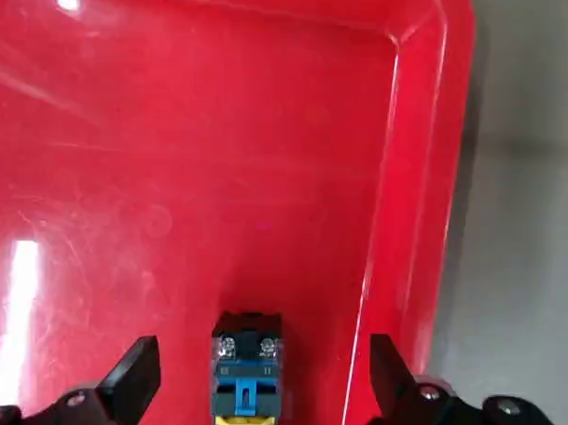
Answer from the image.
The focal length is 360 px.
What's the z-distance of the spot at pixel (448,371) from the camera? Roughly is fine.
Roughly 186 millimetres from the viewpoint.

Check whether the camera can see a red tray.
Yes.

Find the distance between the spot at pixel (339,296) and the spot at pixel (495,116). Roughly is fine.
Somewhere around 126 millimetres.

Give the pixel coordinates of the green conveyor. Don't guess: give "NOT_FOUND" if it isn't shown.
NOT_FOUND

